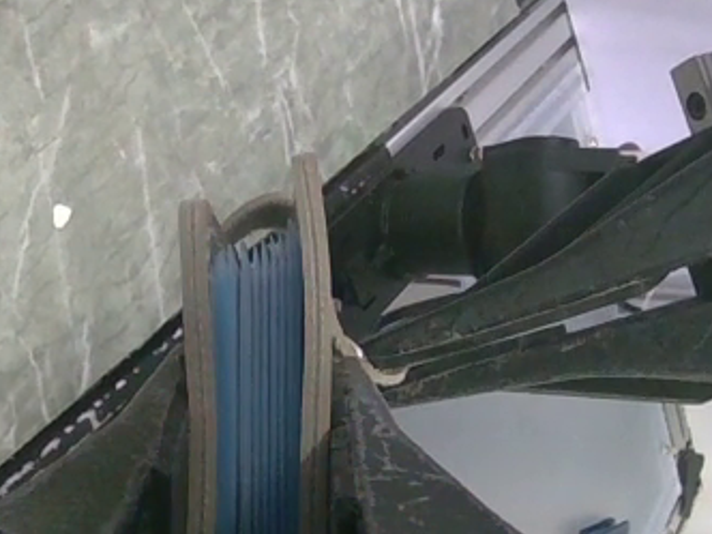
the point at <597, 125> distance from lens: 31.4 in.
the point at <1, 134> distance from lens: 14.7 in.
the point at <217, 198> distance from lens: 18.3 in.
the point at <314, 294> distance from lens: 4.6 in.
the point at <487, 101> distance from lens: 26.0 in.
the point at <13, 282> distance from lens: 14.9 in.
